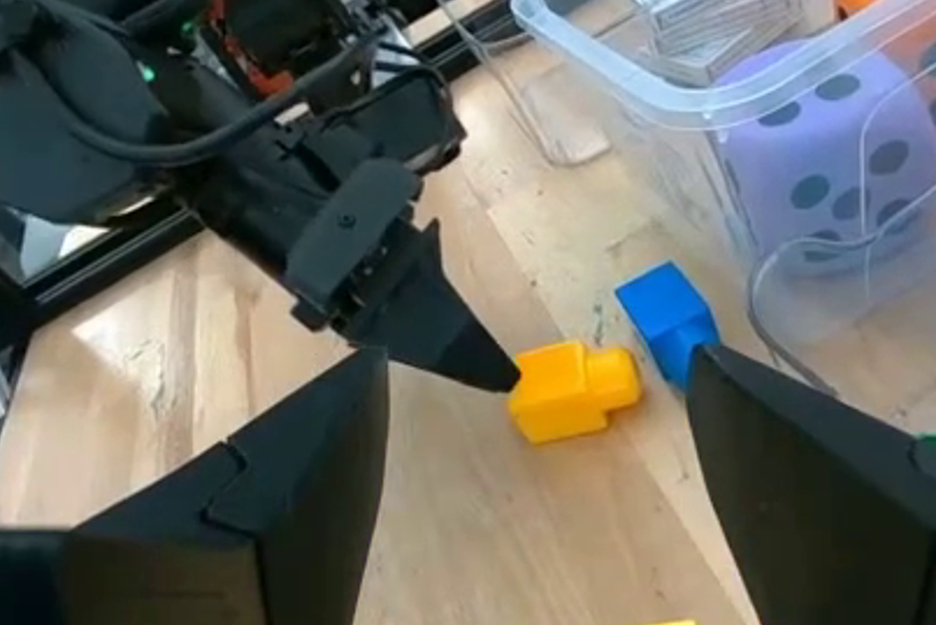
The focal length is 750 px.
<question>Counting pixel columns from the left edge, does the purple die at (x=834, y=161) come after the middle column?
A. no
B. yes</question>
<answer>B</answer>
<question>Which direction, right or left as seen by the camera, moves the blue brick at (x=670, y=312) horizontally farther from the purple die at (x=834, y=161)?
A. right
B. left</question>
<answer>B</answer>
<question>Looking at a transparency of this image from its reverse side, is the blue brick at (x=670, y=312) to the right or left?
A. right
B. left</question>
<answer>B</answer>
